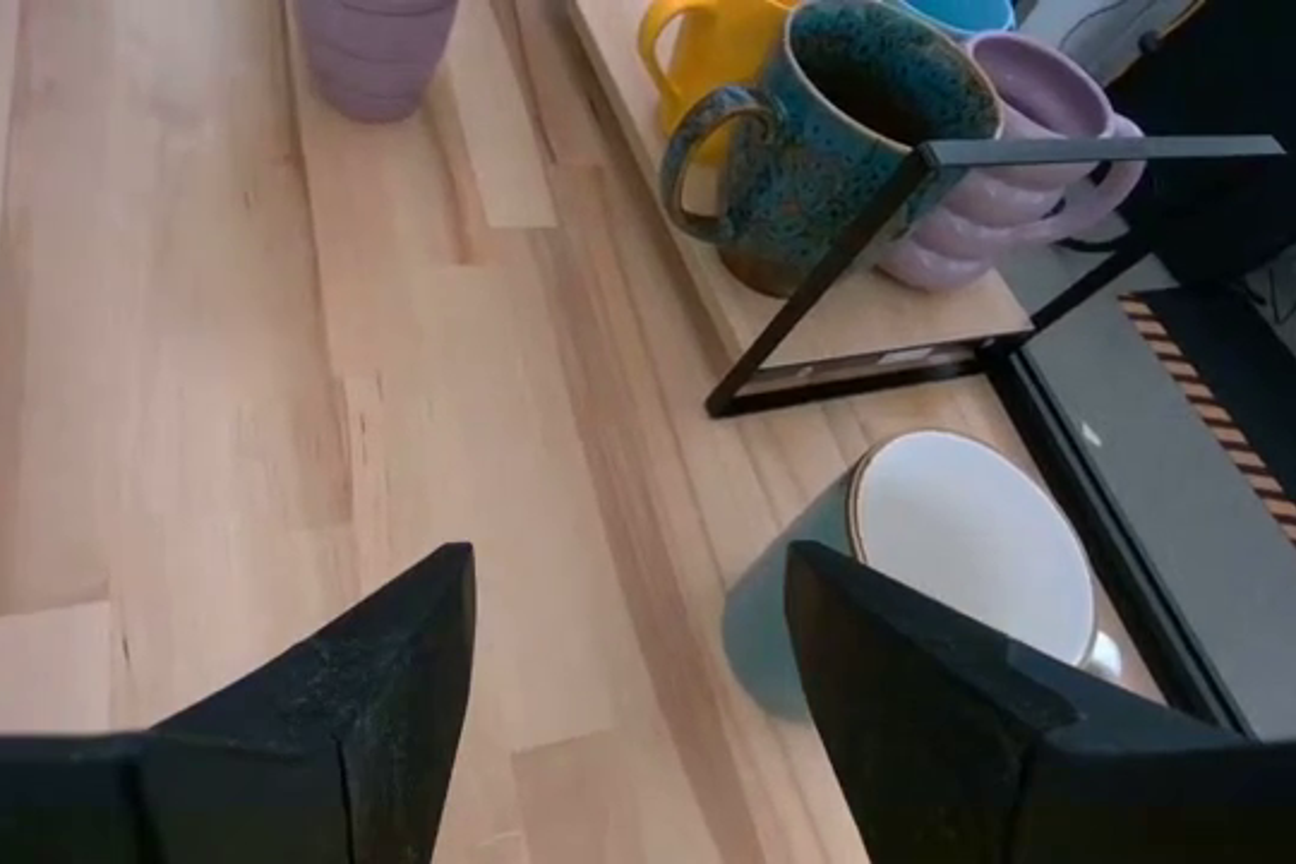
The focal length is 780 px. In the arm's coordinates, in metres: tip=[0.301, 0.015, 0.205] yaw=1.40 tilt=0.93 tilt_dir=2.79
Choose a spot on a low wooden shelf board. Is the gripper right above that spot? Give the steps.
Low wooden shelf board: pixel (872, 315)
Spot straight below the gripper: (452, 780)
Offset right in the picture ≈ 0.199 m
Offset up in the picture ≈ 0.229 m
Picture right, in the arm's axes = (cos(yaw), sin(yaw)) = (cos(1.40), sin(1.40)) = (0.170, 0.985)
Picture up, in the arm's axes = (-sin(yaw), cos(yaw)) = (-0.985, 0.170)
Move = offset right · picture right + offset up · picture up = 0.199 · (0.170, 0.985) + 0.229 · (-0.985, 0.170) = (-0.192, 0.235) m
Target = tip + move = (0.301, 0.015) + (-0.192, 0.235) = (0.109, 0.250) m
Distance to move = √((-0.192)² + 0.235²) = 0.303 m
Lined up (within 0.02 m)? 0.303 ≥ 0.02, so no
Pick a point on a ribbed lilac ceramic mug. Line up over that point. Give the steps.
Ribbed lilac ceramic mug: pixel (990, 217)
Spot straight below the gripper: (452, 780)
Offset right in the picture ≈ 0.229 m
Offset up in the picture ≈ 0.247 m
Picture right, in the arm's axes = (cos(yaw), sin(yaw)) = (cos(1.40), sin(1.40)) = (0.170, 0.985)
Picture up, in the arm's axes = (-sin(yaw), cos(yaw)) = (-0.985, 0.170)
Move = offset right · picture right + offset up · picture up = 0.229 · (0.170, 0.985) + 0.247 · (-0.985, 0.170) = (-0.204, 0.268) m
Target = tip + move = (0.301, 0.015) + (-0.204, 0.268) = (0.097, 0.283) m
Distance to move = √((-0.204)² + 0.268²) = 0.337 m
Lined up to begin with (within 0.02 m)? 0.337 ≥ 0.02, so no
